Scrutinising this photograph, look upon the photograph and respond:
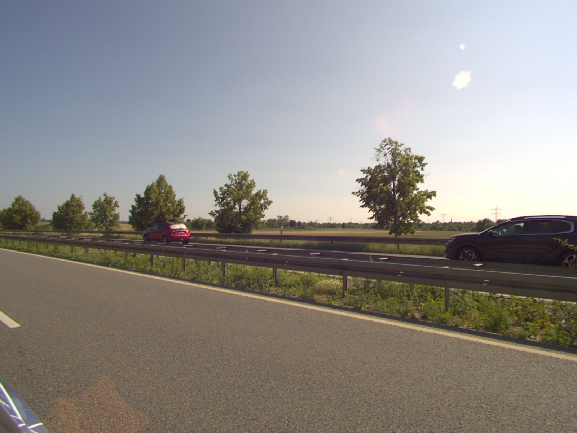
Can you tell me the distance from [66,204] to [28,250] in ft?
158

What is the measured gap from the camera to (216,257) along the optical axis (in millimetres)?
9508

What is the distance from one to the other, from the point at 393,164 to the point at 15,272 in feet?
63.4

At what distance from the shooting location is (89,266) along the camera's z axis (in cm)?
1231

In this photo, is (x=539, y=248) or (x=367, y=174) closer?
(x=539, y=248)

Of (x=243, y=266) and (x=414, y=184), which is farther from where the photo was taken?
(x=414, y=184)

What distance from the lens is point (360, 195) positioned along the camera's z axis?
23.6m

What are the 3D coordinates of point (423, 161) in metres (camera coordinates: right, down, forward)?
(8.36, -3.31, 22.17)

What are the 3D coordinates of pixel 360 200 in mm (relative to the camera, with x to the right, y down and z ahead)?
(4713, -1056, 23458)

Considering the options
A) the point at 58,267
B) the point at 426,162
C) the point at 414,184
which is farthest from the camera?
the point at 426,162

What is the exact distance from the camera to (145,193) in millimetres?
40886

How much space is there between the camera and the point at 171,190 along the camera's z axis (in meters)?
41.8

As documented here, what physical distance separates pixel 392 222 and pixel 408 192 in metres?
2.30

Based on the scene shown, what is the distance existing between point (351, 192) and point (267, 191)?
1099cm

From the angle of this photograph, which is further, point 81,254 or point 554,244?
point 81,254

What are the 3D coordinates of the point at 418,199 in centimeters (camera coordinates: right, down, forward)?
(723, -91, 1993)

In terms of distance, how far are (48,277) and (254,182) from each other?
77.4 feet

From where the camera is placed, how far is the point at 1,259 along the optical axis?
1568 cm

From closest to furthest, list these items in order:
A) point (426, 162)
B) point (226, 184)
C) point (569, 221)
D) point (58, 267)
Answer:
1. point (569, 221)
2. point (58, 267)
3. point (426, 162)
4. point (226, 184)

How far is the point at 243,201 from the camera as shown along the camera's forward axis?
32803 mm

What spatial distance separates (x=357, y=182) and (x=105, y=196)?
43.2 meters

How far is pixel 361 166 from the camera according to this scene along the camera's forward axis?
71.1 ft

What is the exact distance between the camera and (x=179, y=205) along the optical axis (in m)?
43.2
